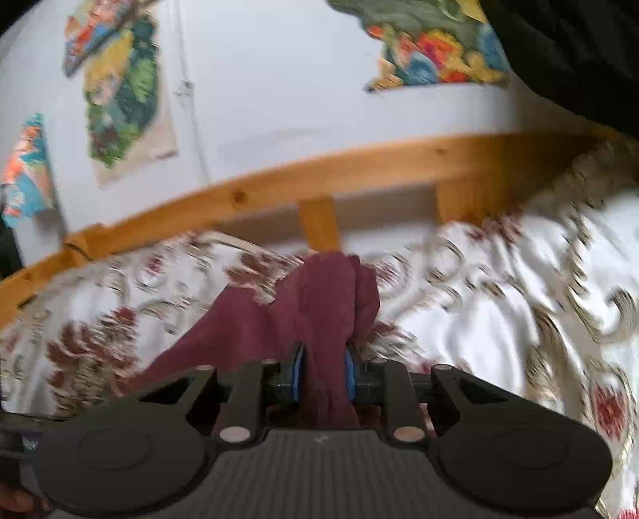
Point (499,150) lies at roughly 12.7 inches from the camera.
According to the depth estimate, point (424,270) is 12.6 inches from the camera.
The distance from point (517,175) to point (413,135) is 6.5 inches.
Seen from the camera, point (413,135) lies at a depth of 15.6 inches.
